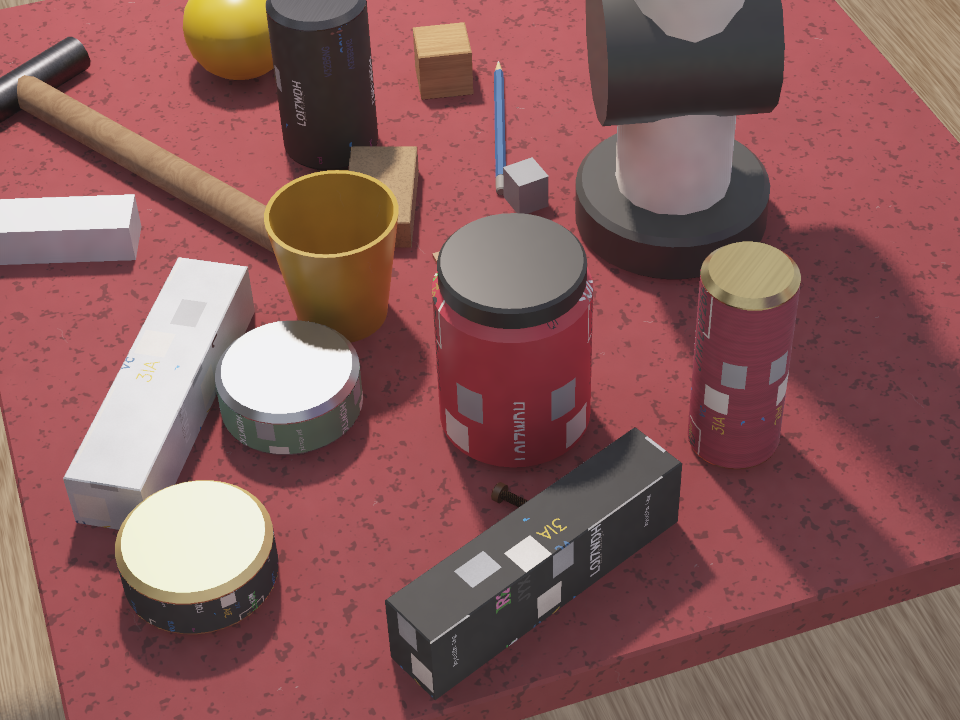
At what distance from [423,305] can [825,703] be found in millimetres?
884

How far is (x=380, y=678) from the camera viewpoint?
926 millimetres

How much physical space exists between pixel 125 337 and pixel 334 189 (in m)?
0.161

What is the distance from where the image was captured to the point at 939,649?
6.108 ft

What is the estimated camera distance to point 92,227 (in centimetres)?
114.5

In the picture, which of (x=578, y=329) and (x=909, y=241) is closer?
(x=578, y=329)

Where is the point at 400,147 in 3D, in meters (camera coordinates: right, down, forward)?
(-0.054, -0.144, 1.204)

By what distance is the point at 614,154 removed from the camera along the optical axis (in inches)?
46.15

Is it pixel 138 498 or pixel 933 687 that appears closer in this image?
pixel 138 498

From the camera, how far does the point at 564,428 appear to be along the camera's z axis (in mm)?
1010

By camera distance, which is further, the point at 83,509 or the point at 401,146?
the point at 401,146

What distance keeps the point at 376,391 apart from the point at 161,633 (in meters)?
0.207

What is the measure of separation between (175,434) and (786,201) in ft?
1.451

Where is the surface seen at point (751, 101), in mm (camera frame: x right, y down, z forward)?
(162, -154, 1059)

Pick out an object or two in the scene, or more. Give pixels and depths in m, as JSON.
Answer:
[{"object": "jar", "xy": [513, 339], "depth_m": 0.948}, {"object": "block", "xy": [526, 186], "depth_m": 1.169}]

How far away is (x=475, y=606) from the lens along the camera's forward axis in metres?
0.894

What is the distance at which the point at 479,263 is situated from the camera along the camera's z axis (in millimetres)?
964

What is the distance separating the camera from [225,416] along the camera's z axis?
1039 mm
